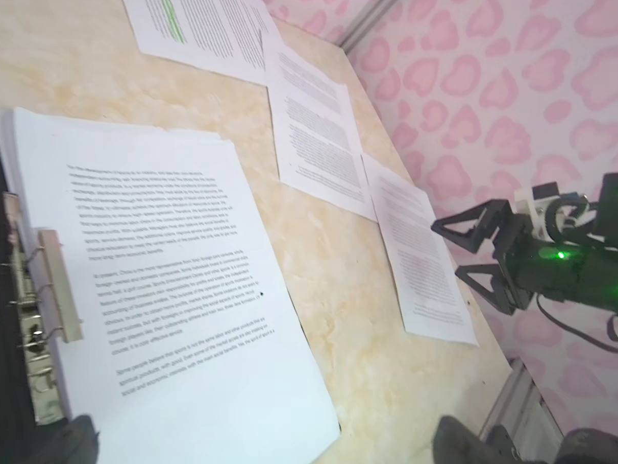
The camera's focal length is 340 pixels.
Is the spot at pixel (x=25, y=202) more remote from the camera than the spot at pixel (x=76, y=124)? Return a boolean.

False

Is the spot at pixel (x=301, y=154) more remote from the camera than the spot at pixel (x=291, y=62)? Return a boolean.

False

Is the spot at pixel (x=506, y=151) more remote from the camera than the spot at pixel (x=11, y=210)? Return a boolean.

True

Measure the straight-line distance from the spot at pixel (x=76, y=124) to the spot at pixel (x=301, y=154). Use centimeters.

28.8

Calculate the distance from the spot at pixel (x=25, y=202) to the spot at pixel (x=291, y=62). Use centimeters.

48.5

